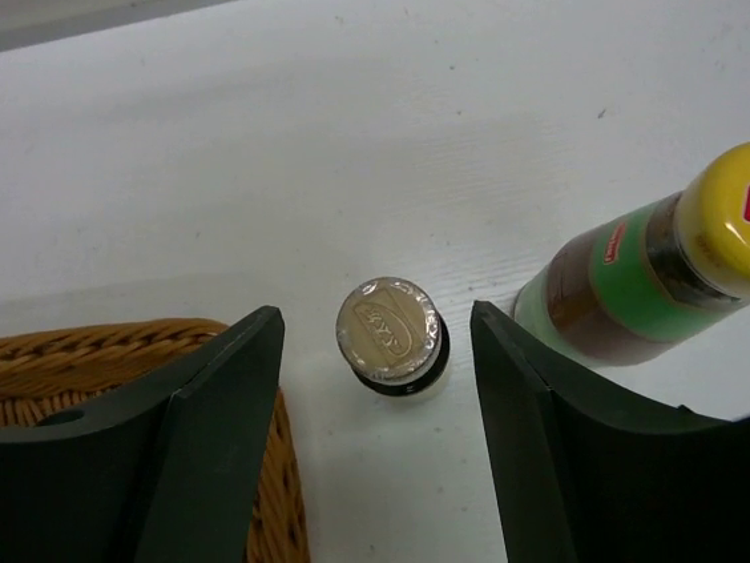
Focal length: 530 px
[request] What's the horizontal offset of the yellow-capped bottle @ (710, 245) from the tool tip in this view? Give it in m.
[reply] right 0.070
[request] How far left/right must the TCP travel to sit in line with the slim tan-capped bottle @ (391, 330)? Give it in m.
[reply] right 0.004
[request] How far away from the viewer does the slim tan-capped bottle @ (391, 330) sit? Give it in m. Leave out the unit.
[reply] 0.138
